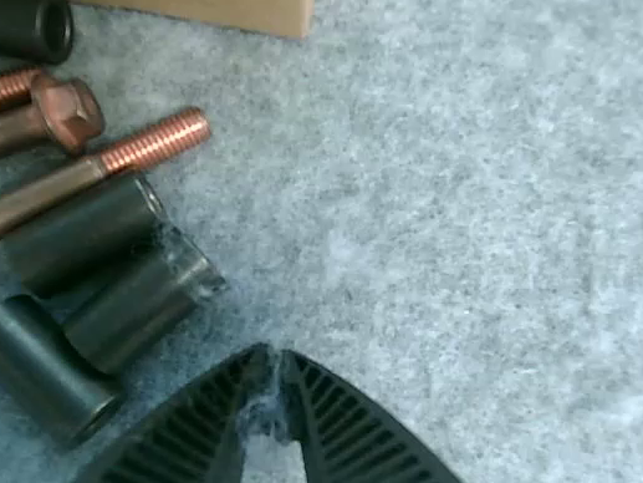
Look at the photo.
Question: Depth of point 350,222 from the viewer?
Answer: 5.7 inches

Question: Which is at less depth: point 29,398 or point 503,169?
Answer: Point 29,398

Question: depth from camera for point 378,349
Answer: 5.5 inches

